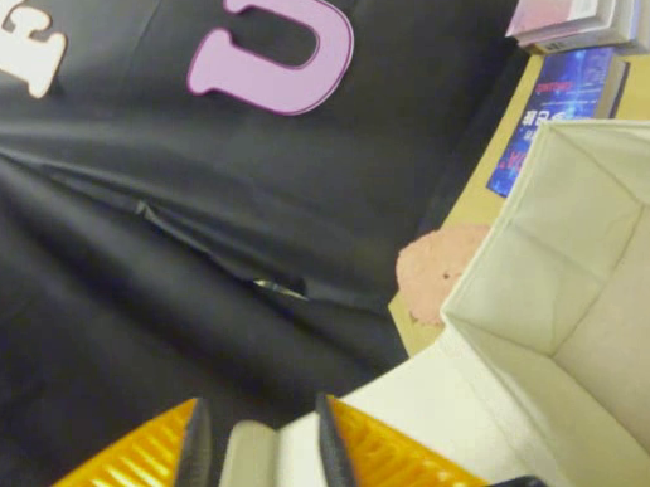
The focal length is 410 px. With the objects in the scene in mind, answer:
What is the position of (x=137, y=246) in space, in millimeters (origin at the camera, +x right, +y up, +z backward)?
(-375, -6, -773)

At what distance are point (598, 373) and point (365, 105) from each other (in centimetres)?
70.0

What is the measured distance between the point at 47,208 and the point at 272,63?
0.586 metres

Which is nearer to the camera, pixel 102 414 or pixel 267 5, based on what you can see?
pixel 102 414

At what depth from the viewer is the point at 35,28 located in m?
0.648

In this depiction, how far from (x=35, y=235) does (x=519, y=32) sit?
98.7 cm

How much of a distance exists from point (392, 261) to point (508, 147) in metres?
0.413

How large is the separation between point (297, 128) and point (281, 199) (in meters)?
0.176

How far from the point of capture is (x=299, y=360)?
78.3cm

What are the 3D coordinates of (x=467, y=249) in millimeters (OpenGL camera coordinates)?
(183, -9, -507)

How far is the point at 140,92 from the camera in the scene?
0.754 m

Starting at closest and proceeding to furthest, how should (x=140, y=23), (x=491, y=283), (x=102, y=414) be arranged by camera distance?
(x=491, y=283)
(x=102, y=414)
(x=140, y=23)

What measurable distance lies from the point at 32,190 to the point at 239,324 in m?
0.562

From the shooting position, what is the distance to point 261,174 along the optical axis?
85.1cm

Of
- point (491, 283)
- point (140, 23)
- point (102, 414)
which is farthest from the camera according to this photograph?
point (140, 23)

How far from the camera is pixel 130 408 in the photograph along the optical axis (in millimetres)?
544

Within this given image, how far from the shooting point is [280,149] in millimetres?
833

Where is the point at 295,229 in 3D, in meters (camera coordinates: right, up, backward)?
(-0.063, 0.034, -0.890)

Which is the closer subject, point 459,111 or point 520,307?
point 520,307

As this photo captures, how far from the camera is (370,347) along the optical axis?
2.814 ft

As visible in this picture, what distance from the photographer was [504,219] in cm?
33.6

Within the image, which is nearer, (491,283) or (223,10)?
(491,283)

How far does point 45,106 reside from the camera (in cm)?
73.6
